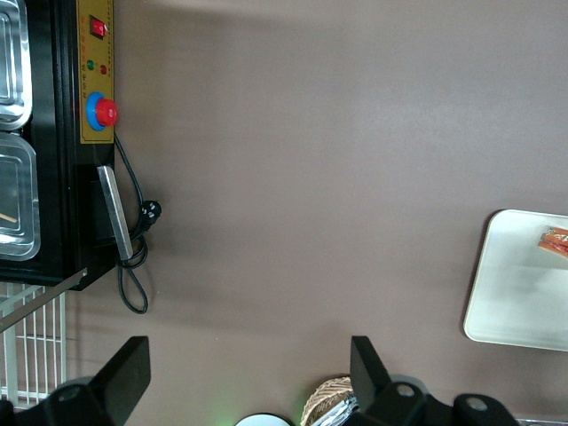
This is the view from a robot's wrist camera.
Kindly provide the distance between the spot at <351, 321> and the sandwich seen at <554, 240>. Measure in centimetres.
Somewhere around 36.0 centimetres.
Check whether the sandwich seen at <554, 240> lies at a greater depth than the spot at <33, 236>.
yes
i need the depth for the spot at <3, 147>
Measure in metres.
Close to 0.403 metres.
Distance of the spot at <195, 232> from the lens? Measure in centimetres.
It's roughly 61.8 centimetres from the lens.
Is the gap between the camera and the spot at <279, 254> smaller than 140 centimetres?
yes
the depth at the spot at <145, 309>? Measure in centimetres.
The spot at <145, 309> sits about 65.2 centimetres away.
